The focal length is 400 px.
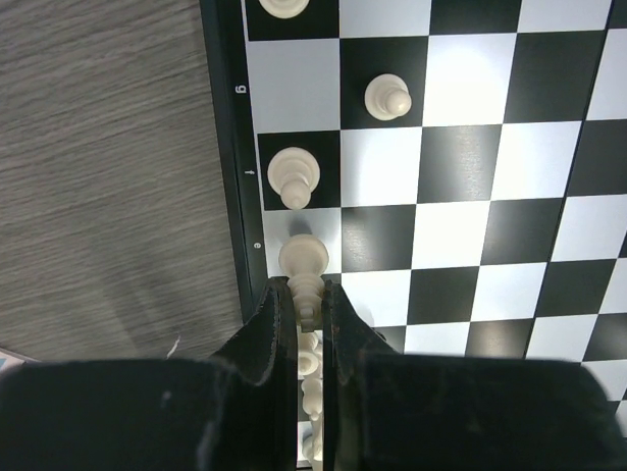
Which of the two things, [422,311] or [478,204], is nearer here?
[478,204]

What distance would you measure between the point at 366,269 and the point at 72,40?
0.483 feet

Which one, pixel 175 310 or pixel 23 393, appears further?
pixel 175 310

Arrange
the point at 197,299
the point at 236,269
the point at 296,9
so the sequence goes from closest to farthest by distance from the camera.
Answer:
the point at 296,9 < the point at 236,269 < the point at 197,299

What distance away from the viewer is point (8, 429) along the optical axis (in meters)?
0.030

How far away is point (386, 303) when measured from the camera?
0.614ft

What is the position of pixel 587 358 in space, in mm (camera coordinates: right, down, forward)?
(145, 65, 207)

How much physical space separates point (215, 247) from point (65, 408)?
16.1 centimetres

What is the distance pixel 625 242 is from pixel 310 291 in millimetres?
150

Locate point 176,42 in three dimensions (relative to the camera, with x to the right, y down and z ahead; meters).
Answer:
(-0.052, -0.073, 0.152)

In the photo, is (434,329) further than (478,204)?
Yes

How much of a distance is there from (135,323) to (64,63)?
0.124 metres

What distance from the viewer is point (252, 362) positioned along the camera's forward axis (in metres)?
0.074

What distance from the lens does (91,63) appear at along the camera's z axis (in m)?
0.154

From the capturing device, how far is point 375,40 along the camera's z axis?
13.9 centimetres

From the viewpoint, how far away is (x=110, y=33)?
0.491ft

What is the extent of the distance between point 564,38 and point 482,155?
0.048 metres

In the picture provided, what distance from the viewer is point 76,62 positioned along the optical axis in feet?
0.504

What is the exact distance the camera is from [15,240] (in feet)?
0.606

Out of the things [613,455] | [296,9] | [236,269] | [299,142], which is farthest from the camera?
[236,269]

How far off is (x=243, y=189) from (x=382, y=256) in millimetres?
67

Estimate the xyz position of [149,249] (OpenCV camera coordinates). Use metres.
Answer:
(-0.077, 0.007, 0.189)

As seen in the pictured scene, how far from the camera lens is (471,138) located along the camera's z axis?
6.10 inches
